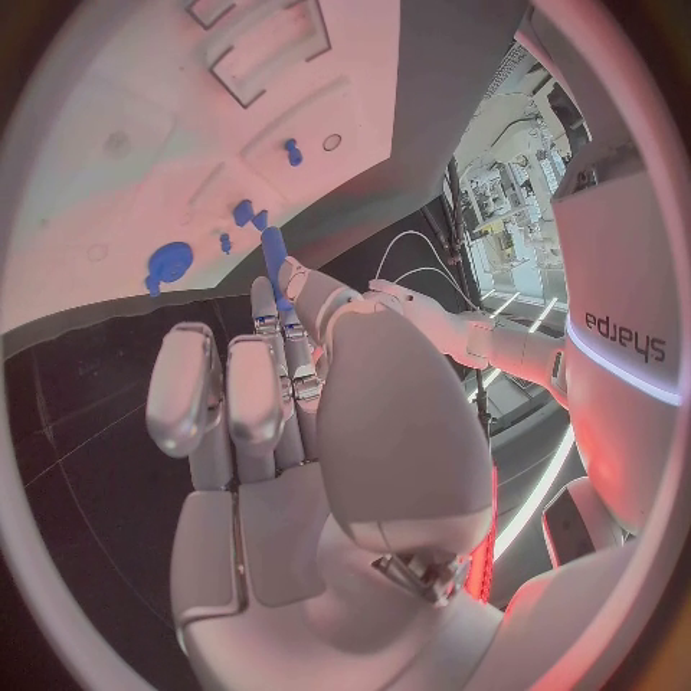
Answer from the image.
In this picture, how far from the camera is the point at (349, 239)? 22.9 inches
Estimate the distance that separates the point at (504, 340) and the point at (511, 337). 0.7 inches
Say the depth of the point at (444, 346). 14.8 inches
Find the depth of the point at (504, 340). 13.4 inches
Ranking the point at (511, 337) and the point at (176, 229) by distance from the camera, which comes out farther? the point at (511, 337)
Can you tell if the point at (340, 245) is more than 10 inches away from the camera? yes
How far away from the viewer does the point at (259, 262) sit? 16.0 inches
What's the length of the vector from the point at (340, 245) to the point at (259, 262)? 11.4 inches
